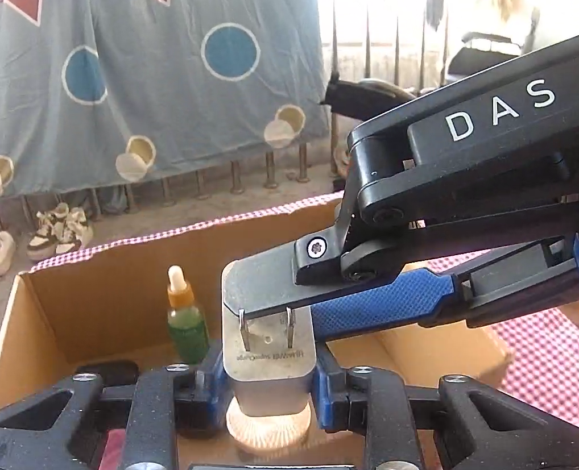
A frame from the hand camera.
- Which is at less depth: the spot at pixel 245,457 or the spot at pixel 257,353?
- the spot at pixel 257,353
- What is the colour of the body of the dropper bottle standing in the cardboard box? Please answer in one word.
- Green
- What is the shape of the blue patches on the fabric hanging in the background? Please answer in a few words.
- Round, like circles
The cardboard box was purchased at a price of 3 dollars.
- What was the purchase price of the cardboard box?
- The cardboard box was purchased for 3 dollars.
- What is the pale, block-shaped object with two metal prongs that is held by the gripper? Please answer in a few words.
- A charger plug
